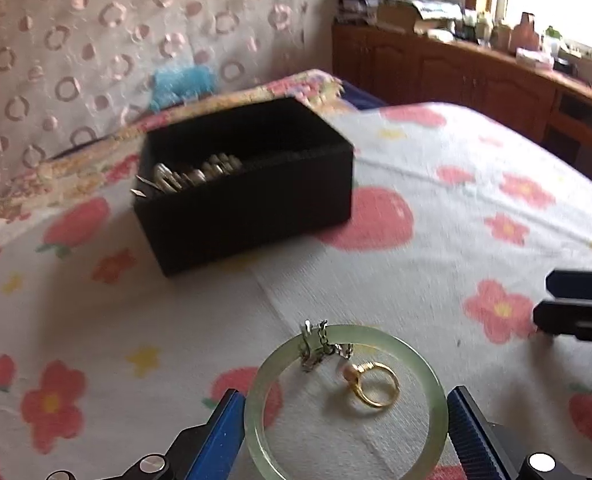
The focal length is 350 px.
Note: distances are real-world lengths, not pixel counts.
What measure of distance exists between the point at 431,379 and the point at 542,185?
0.261 metres

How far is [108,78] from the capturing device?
1.604 metres

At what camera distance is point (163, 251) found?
0.195 m

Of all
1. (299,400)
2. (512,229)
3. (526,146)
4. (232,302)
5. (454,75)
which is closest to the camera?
(299,400)

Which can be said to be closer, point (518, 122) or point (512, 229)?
point (512, 229)

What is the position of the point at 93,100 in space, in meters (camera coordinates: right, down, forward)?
(-1.143, -0.823, 1.623)

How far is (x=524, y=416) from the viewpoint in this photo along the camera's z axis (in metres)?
0.119

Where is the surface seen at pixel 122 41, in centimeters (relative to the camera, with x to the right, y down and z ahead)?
(-96.8, -111.3, 152.9)

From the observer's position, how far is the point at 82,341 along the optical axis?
177mm

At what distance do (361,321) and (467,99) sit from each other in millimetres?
1511

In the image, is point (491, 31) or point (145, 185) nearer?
point (145, 185)

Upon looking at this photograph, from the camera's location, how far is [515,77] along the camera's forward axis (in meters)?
1.062

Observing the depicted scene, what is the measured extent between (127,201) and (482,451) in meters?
0.312

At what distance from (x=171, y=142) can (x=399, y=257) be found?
0.202 m

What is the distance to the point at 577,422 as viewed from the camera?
0.110 m

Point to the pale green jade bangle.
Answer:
(346, 420)

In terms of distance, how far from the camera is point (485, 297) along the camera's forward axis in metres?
0.175

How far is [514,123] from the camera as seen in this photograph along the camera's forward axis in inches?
45.51
